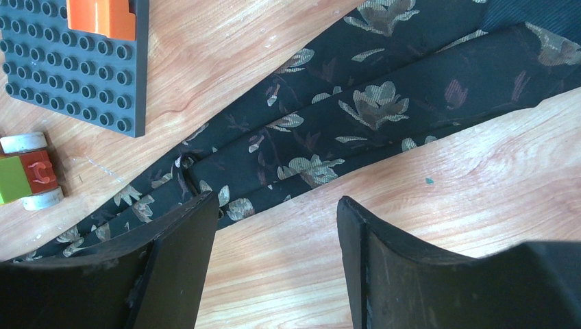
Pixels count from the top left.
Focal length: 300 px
If you pull the cloth at (x=422, y=66) toward the centre of the photo, on which side of it are you, right or left?
Left
Imagine arms parked at each side of the frame. Which arm, left or right, would need to stretch less to reach the red block at (x=37, y=164)?
Left
If the gripper shifted slightly left, as seen from its camera, would its distance to the red block at (x=37, y=164) become smaller or larger?
Smaller
